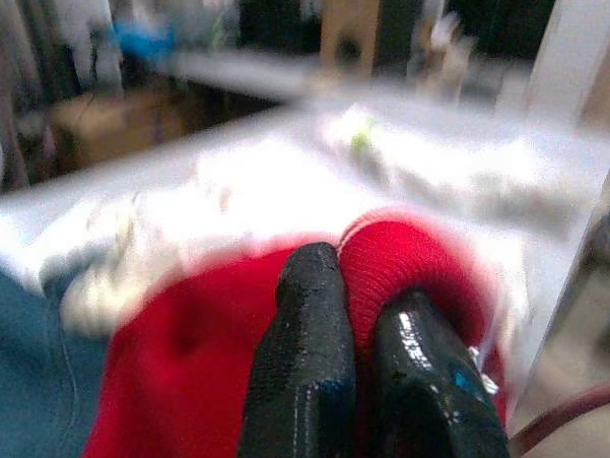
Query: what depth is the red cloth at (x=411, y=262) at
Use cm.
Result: Depth: 6.9 centimeters.
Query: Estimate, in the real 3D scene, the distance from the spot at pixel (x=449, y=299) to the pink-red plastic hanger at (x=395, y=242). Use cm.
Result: I don't see any pink-red plastic hanger in this image.
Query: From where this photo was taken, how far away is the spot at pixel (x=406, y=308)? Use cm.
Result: 6.4 centimeters from the camera.
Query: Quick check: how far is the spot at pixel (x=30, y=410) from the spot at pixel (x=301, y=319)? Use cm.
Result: Straight line: 30.1 centimeters.
